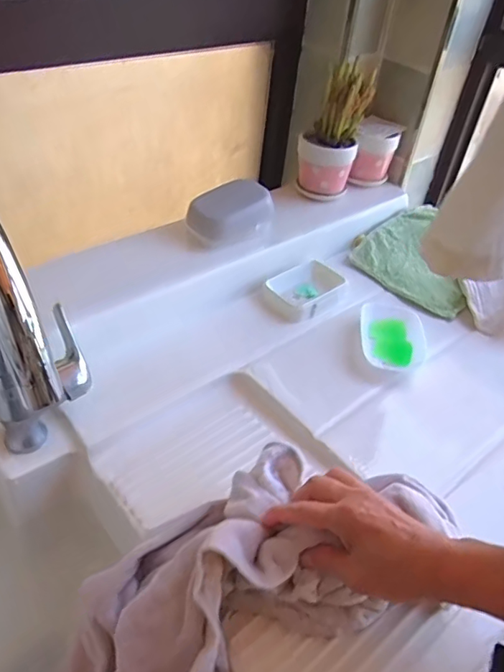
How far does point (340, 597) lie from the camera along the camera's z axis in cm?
42.9

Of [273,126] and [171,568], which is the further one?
[273,126]

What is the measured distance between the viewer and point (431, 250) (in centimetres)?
26.2

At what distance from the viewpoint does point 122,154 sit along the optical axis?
826 mm

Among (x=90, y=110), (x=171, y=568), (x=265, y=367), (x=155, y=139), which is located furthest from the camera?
(x=155, y=139)

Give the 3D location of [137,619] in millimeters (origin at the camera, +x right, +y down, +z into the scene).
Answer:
(-92, 227, 416)

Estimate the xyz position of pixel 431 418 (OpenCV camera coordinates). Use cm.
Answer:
(22.4, 10.4, 65.0)

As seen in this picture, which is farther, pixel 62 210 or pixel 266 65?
pixel 266 65

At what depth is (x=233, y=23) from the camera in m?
0.896

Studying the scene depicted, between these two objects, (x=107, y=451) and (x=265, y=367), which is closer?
(x=107, y=451)

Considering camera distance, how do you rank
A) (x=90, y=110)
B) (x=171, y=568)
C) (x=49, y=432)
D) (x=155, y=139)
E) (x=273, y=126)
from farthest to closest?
1. (x=273, y=126)
2. (x=155, y=139)
3. (x=90, y=110)
4. (x=49, y=432)
5. (x=171, y=568)

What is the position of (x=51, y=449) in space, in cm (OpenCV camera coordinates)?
(-21.7, 12.2, 56.4)

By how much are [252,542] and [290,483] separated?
3.21 inches

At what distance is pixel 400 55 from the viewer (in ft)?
2.832

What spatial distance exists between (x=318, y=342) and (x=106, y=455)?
0.297m

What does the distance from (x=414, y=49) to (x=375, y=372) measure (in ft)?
1.803

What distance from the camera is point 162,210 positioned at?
923 millimetres

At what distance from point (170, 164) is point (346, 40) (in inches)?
13.56

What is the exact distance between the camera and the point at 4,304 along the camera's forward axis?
0.273 metres

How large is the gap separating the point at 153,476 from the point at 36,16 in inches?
30.91

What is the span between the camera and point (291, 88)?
3.060 ft

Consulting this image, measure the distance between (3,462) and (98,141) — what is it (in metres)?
0.498

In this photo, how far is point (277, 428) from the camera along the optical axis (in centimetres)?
61.5
